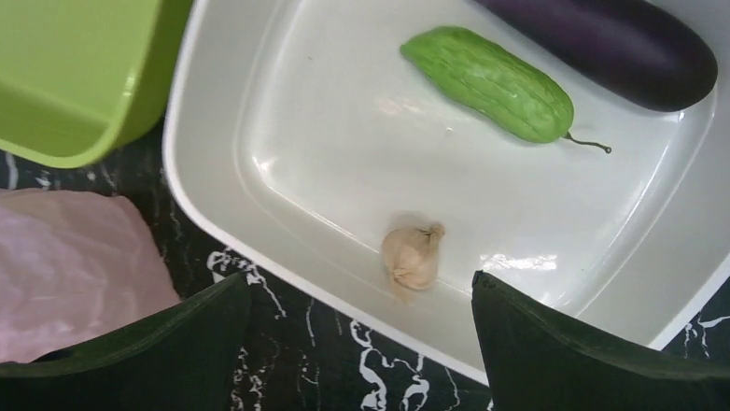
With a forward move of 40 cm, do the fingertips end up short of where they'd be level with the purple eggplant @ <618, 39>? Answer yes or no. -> no
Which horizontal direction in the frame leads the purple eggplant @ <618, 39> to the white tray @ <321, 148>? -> left
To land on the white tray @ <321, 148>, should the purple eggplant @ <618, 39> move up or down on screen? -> down
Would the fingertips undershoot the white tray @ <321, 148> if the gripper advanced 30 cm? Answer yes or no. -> no
